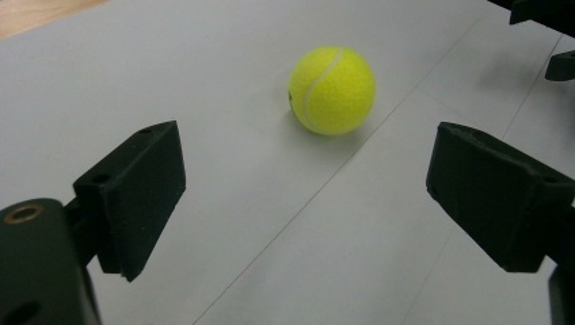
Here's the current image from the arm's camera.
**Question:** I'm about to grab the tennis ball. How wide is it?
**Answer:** Looks like 0.062m.

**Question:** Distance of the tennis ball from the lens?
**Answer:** Somewhere near 0.199m.

